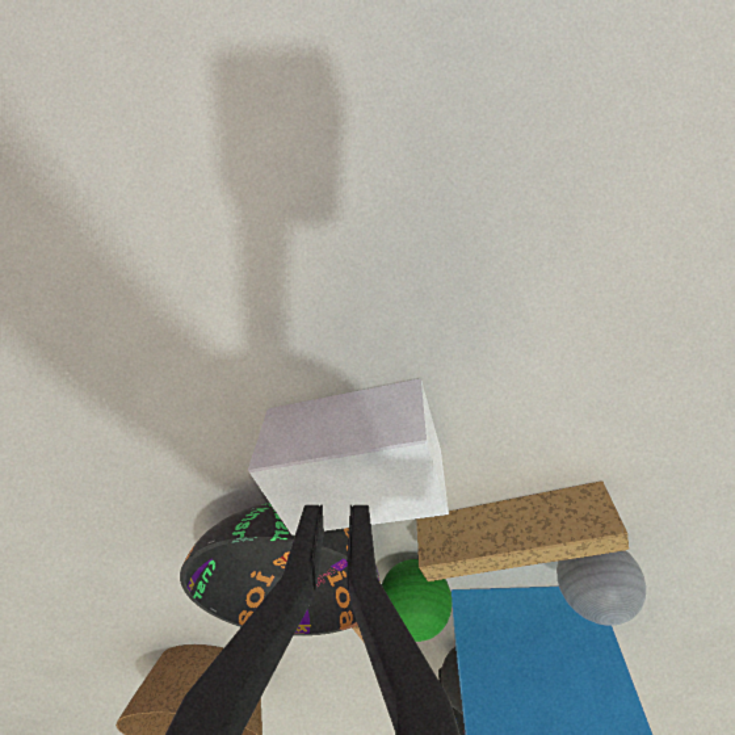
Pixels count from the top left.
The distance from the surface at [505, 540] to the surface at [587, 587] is 2 in.
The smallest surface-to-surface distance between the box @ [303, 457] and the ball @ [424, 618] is 3 in.
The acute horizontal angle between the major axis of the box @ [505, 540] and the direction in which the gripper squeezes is 22°.
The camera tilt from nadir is 37°.
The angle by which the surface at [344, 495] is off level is 0°.
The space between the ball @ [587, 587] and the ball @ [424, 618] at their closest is 2 in.
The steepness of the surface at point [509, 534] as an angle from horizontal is 90°.
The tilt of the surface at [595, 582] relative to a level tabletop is 63°.
